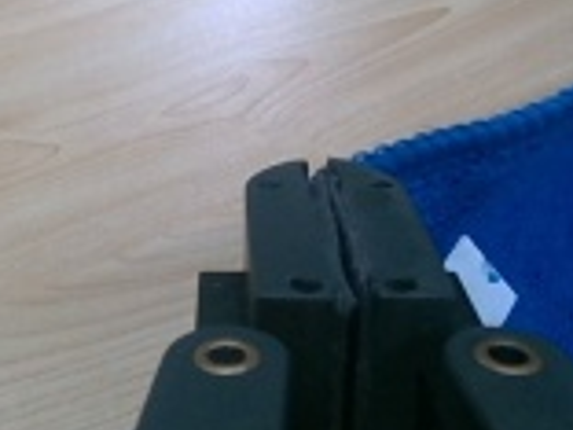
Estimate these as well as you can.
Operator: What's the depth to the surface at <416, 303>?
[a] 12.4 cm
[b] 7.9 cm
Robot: [b]
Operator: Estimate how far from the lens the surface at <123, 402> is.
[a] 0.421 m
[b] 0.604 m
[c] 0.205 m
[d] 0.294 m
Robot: [c]
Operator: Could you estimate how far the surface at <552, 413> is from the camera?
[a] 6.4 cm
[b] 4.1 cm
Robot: [a]
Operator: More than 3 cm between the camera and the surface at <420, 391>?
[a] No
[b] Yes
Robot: [b]
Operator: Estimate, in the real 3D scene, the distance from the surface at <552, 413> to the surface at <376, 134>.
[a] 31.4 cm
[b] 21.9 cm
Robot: [b]
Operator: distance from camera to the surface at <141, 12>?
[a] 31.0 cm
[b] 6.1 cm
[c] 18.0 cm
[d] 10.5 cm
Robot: [a]
